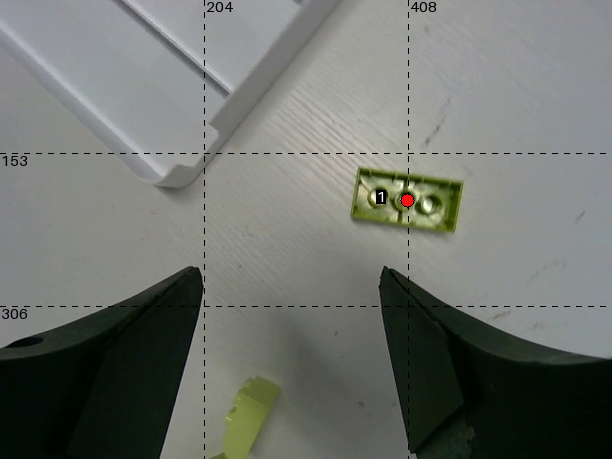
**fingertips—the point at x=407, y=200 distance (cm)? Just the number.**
11.3

